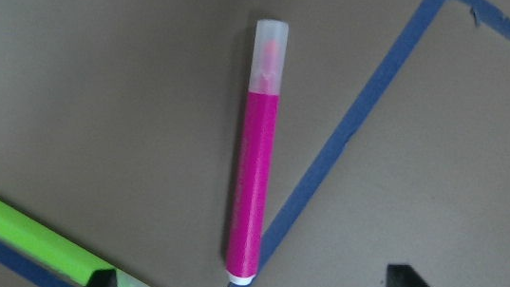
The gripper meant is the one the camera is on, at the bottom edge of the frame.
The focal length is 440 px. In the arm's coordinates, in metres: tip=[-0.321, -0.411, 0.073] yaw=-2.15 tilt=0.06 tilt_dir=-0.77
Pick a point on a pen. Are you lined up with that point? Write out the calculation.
Pen: pixel (243, 247)
Going straight down, the gripper lands at: (239, 229)
Gap right in the picture ≈ 0.002 m
Gap up in the picture ≈ -0.009 m
Picture right, in the arm's axes = (cos(yaw), sin(yaw)) = (cos(-2.15), sin(-2.15)) = (-0.547, -0.837)
Picture up, in the arm's axes = (-sin(yaw), cos(yaw)) = (0.837, -0.547)
Move = gap right × picture right + gap up × picture up = 0.002 × (-0.547, -0.837) + (-0.009) × (0.837, -0.547) = (-0.009, 0.003) m
Goal = tip + move = (-0.321, -0.411) + (-0.009, 0.003) = (-0.330, -0.408) m
Length of the move = √((-0.009)² + 0.003²) = 0.009 m
Lined up (within 0.02 m)? 0.009 < 0.02, so yes
